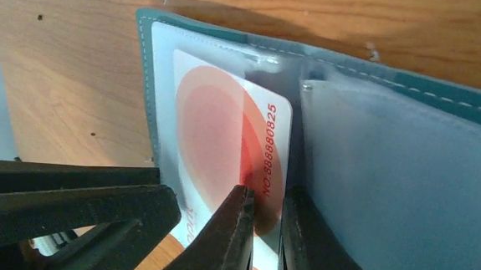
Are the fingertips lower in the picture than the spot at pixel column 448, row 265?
No
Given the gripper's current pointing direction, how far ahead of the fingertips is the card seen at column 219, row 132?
About 0.5 in
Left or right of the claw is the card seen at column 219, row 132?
Left
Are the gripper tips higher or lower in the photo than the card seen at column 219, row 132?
Lower
